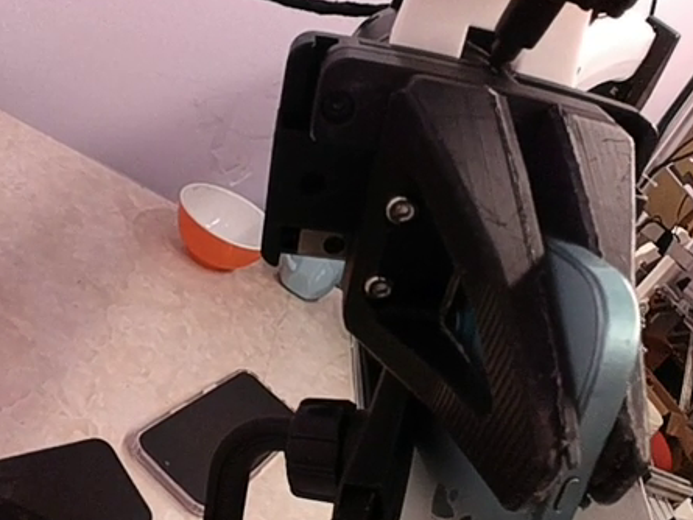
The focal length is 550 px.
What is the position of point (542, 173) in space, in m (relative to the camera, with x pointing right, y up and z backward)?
(0.039, 0.018, -0.105)

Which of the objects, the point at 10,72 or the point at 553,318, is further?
the point at 10,72

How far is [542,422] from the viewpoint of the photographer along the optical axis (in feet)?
0.230

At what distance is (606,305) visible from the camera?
2.77 inches

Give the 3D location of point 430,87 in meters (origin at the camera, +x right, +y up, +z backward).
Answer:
(0.016, 0.033, -0.102)

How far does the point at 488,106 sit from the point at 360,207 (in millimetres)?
44

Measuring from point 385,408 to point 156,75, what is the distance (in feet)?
2.156

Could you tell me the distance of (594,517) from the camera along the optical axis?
1.868 ft

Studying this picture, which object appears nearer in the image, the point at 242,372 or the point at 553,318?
the point at 553,318

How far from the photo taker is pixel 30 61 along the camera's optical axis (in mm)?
633

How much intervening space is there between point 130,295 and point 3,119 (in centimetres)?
32.9

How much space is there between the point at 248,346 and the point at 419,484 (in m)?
0.411

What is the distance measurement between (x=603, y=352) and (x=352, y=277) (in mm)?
69

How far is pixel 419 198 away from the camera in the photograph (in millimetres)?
109

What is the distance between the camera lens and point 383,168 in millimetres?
114

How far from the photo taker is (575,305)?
0.076 metres

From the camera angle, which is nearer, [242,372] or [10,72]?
[242,372]

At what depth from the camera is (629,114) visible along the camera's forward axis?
0.131 m

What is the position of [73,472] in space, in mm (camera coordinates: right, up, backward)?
(-169, -127, -291)

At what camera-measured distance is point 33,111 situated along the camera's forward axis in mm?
665

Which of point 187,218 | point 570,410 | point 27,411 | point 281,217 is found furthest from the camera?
point 187,218

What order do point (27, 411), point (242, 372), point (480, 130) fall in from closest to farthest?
point (480, 130) → point (27, 411) → point (242, 372)
